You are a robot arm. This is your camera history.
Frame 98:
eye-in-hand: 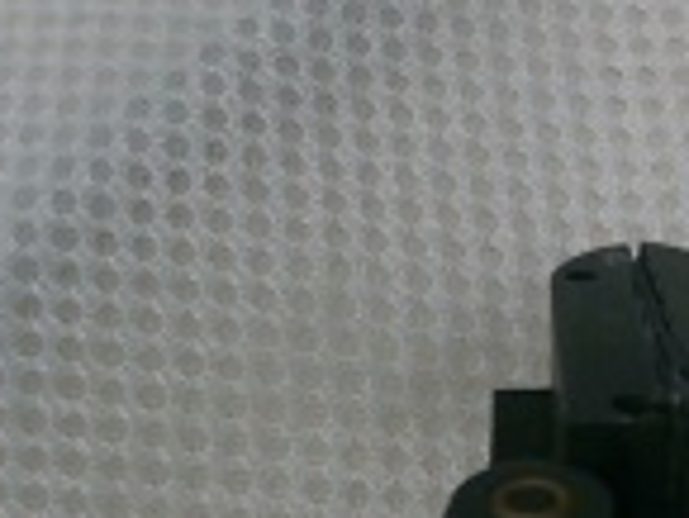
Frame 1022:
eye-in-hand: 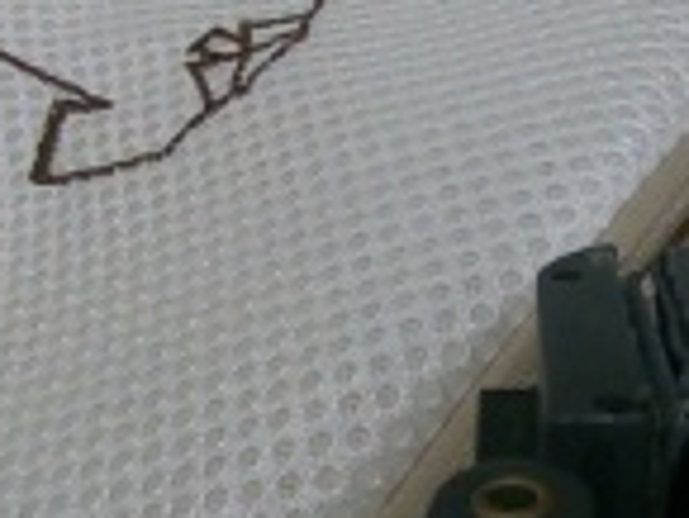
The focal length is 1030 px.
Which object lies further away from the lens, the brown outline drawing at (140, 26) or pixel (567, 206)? brown outline drawing at (140, 26)
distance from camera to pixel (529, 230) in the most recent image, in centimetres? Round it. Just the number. 13
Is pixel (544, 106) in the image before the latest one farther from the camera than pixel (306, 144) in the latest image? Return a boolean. false
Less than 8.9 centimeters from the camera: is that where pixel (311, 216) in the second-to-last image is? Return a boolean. false
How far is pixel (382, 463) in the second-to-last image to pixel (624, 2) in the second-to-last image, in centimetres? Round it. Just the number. 8
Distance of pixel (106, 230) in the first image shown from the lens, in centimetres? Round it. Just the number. 13
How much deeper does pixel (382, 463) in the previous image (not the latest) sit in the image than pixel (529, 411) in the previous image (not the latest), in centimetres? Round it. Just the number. 3
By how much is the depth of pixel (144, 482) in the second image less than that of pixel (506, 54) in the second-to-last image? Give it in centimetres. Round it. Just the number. 3
